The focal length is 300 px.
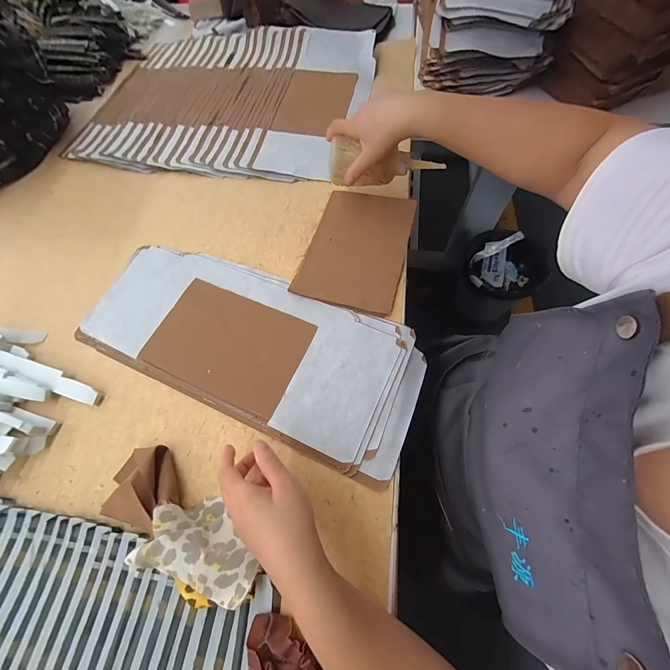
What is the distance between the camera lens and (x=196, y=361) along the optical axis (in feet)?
1.28

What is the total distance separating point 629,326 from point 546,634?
199mm

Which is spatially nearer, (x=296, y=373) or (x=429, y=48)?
(x=296, y=373)

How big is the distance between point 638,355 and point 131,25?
113.2 cm

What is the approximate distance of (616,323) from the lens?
0.647 feet

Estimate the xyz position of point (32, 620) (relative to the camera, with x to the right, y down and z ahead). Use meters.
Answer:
(-0.292, 0.275, 0.289)

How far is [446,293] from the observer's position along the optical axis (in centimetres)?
114.9

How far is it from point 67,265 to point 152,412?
29.7 cm

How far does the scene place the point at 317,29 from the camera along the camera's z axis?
637 millimetres

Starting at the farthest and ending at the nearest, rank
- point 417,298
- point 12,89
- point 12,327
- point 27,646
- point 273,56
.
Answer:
1. point 417,298
2. point 273,56
3. point 12,89
4. point 12,327
5. point 27,646

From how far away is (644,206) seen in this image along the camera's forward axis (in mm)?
218

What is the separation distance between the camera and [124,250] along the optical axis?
471 mm

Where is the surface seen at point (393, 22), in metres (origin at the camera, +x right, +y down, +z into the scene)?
(0.140, -0.747, 0.714)

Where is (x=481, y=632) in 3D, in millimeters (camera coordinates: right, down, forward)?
(189, 384, 386)

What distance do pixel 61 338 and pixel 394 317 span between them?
463 millimetres

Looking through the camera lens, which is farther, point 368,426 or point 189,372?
point 189,372

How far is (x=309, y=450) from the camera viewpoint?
13.29 inches

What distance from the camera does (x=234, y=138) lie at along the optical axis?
56.4cm

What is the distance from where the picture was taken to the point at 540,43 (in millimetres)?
498

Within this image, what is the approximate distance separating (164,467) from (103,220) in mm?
423

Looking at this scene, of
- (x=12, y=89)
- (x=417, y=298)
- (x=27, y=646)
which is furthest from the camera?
(x=417, y=298)

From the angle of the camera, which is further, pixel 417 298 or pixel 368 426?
pixel 417 298

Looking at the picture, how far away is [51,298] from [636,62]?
0.94 m
